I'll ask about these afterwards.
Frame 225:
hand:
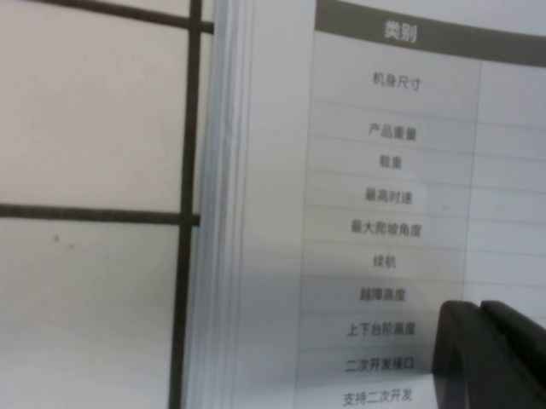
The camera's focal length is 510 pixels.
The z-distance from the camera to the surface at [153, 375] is 123 mm.
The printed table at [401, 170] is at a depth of 143 mm.
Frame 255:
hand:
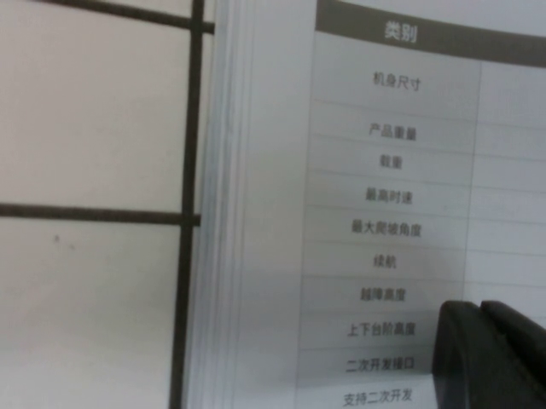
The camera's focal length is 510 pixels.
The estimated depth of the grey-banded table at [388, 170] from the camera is 139 mm.
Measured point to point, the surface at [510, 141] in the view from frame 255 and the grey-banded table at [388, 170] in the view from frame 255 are 39 mm apart.
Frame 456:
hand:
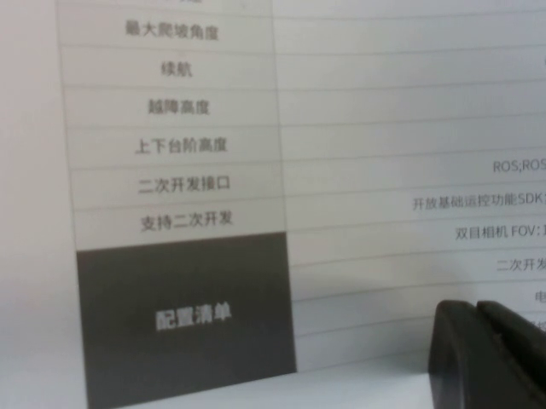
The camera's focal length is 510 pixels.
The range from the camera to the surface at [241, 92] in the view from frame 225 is 131 mm.
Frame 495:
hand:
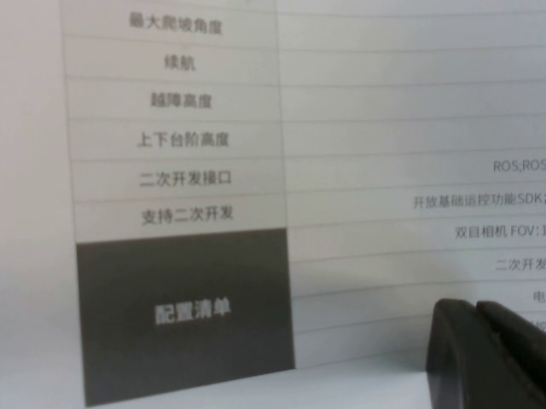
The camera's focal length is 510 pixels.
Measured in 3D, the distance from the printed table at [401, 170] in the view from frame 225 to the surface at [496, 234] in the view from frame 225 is 33 mm.
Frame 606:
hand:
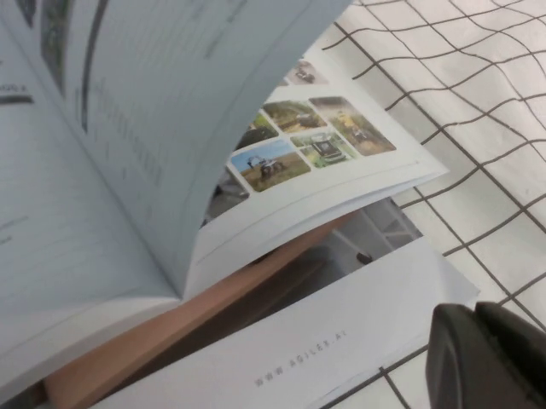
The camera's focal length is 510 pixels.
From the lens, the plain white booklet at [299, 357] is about 264 mm away.
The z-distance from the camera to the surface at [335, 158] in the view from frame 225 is 138 mm.
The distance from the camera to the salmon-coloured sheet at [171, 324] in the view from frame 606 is 246 mm.
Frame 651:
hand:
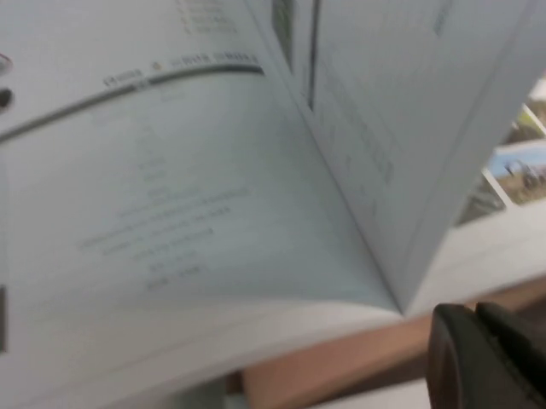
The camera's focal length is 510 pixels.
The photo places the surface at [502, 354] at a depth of 87 mm.
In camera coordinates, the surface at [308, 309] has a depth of 201 mm.
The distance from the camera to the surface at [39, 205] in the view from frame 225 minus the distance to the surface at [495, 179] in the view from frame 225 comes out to -33 mm.
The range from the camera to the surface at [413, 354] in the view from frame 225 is 140 mm.
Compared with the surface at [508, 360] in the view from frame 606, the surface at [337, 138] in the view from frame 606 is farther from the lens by 267 mm.
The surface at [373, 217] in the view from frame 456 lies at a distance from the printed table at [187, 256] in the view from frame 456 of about 49 mm.
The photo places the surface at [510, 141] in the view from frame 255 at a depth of 148 mm.
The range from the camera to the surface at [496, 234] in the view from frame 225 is 147 mm.
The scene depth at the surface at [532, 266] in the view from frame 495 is 144 mm.
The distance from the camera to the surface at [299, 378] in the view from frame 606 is 257 mm.
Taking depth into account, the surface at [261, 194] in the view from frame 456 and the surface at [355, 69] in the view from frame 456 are 42 mm apart.
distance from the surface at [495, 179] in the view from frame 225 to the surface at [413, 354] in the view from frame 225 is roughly 55 mm
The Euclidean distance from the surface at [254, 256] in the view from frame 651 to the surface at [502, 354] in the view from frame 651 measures 136 mm.
